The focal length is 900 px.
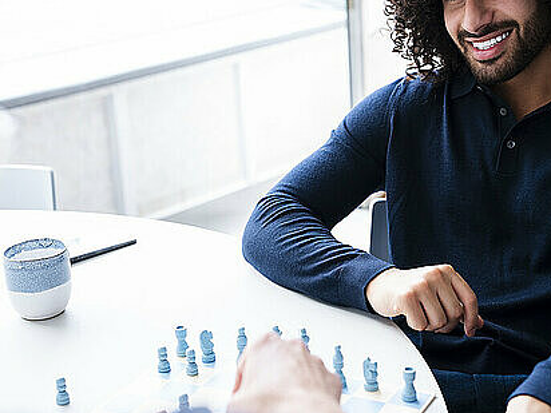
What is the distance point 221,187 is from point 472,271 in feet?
7.44

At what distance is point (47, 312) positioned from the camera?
4.25 ft

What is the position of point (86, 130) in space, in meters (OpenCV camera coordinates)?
(-0.65, -0.26, 3.11)

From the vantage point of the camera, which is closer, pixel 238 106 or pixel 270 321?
pixel 270 321

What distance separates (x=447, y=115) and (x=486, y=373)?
45cm

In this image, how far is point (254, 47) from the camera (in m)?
3.60

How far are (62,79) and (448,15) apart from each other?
5.43ft

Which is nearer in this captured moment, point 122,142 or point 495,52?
point 495,52

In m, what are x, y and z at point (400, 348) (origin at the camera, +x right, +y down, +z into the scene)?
(0.16, 0.19, 1.18)

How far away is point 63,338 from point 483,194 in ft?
2.36

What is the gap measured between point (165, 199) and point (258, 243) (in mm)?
2050

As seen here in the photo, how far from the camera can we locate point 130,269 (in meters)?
1.47

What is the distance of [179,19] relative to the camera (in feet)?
11.1

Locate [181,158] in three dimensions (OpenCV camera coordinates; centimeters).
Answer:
(-36, -18, 348)

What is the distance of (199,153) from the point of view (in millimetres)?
3551

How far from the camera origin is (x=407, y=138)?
159cm

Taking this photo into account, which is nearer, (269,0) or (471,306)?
(471,306)

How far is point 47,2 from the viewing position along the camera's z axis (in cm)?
290

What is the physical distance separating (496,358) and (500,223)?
0.22 meters

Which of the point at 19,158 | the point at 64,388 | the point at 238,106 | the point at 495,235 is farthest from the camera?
the point at 238,106

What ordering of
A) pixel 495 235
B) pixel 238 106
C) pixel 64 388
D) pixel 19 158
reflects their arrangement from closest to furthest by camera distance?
pixel 64 388 < pixel 495 235 < pixel 19 158 < pixel 238 106

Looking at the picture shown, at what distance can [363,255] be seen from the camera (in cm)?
137

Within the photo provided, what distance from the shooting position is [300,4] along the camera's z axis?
150 inches
